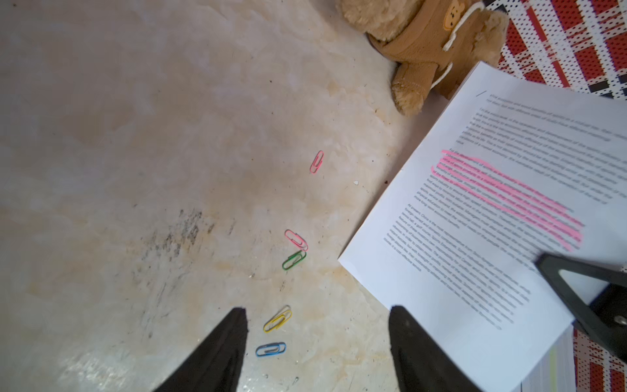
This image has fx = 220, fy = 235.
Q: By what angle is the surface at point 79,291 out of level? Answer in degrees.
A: Approx. 0 deg.
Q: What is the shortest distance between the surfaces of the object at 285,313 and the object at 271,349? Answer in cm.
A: Approx. 1 centimetre.
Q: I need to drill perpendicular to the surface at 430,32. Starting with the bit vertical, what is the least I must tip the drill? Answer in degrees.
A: Approx. 47 deg.
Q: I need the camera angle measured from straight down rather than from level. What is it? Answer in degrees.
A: Approx. 29 deg.
